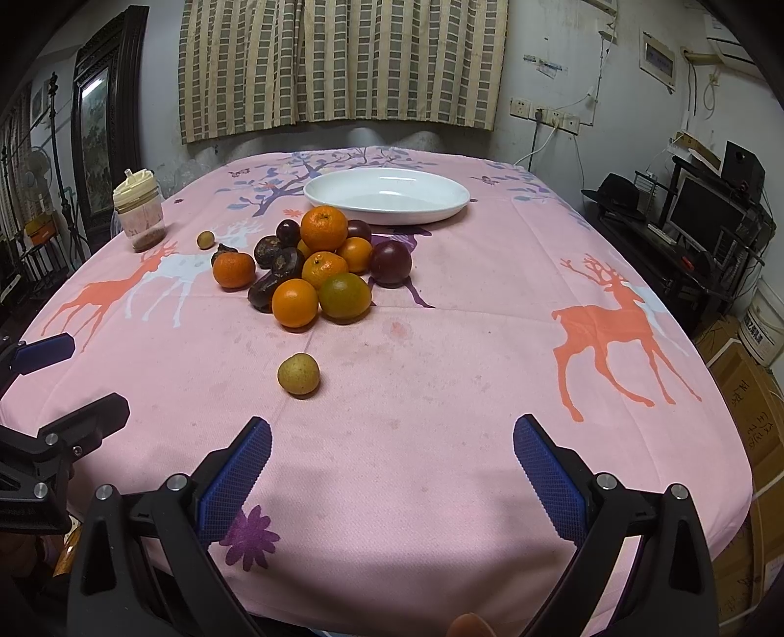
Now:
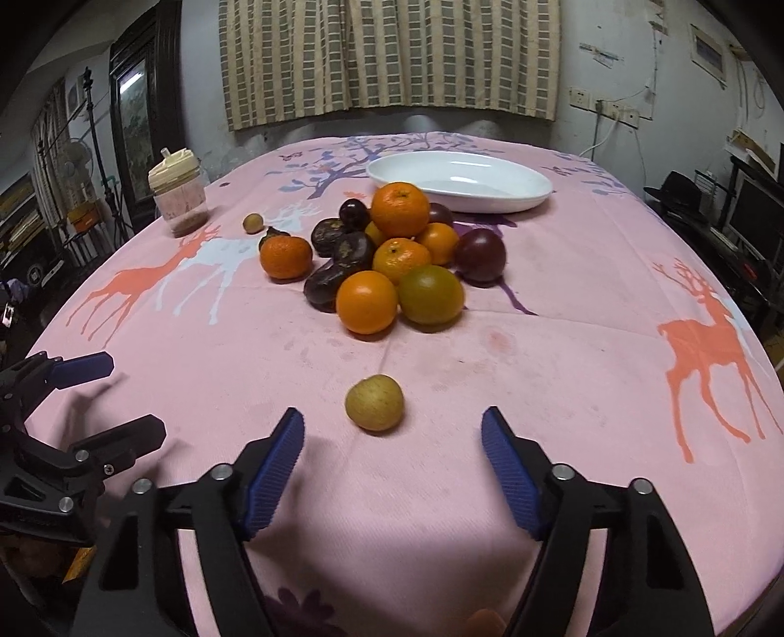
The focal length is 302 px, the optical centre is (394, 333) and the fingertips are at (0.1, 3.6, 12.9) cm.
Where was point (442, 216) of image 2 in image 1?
[361, 231]
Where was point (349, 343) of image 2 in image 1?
[282, 335]
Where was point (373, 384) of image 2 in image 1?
[296, 359]
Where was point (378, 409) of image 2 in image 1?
[300, 376]
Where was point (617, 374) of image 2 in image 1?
[502, 351]
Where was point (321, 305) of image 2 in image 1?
[261, 307]
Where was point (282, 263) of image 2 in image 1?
[231, 276]
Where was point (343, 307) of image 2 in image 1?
[276, 308]
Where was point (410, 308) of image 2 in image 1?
[327, 306]
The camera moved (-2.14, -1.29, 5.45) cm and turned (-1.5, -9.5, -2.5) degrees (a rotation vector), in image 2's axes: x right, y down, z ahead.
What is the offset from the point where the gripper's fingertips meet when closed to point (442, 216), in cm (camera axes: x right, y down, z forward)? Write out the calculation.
In image 1: (361, 231)
Lens distortion: too large to triangulate
Depth ≈ 25.0 cm
Right of the camera ≈ 4.3 cm
Down from the camera ≈ -10.4 cm
Offset = (right, down, depth) - fingertips = (4.3, -10.4, 25.0) - (0.1, 3.6, 12.9) = (4.2, -14.0, 12.1) cm
Would closing now pinch that exact spot? no
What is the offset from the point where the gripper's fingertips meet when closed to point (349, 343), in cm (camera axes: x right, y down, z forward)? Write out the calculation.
In image 1: (282, 335)
Lens distortion: small
Without the rotation = (282, 335) rotated by (1.5, 9.5, 2.5) degrees = (336, 324)
Shift in y = 324 - 343 = -19 px
Pixels from centre = 324 - 333 = -9 px
Depth = (focal length × move down - pixels from centre × move ahead) / shift = (302 × (-1.29) - (-9) × 5.45) / (-19) = (-389.58 - (-49.05)) / (-19) = -340.53 / (-19) = 17.9 cm
Right of the camera = (x - centre x) × depth / focal length = (349 - 394) × 17.9 / 302 = -2.7 cm
Down from the camera = (y - centre y) × depth / focal length = (343 - 333) × 17.9 / 302 = 0.6 cm
Offset = (right, down, depth) - fingertips = (-2.7, 0.6, 17.9) - (0.1, 3.6, 12.9) = (-2.8, -3.0, 5.0) cm
Would closing now pinch that exact spot? no
